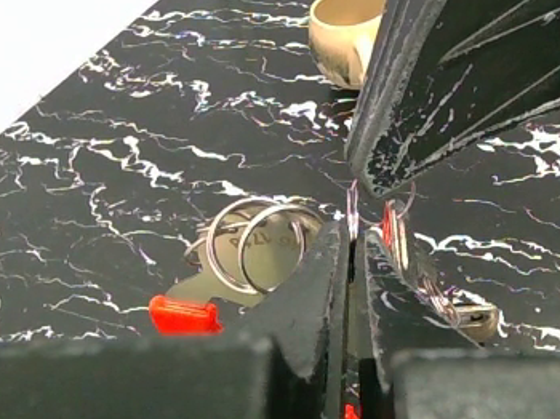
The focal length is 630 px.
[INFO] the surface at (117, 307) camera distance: 552 mm
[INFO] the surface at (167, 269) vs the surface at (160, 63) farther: the surface at (160, 63)
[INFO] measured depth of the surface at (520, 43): 136 mm
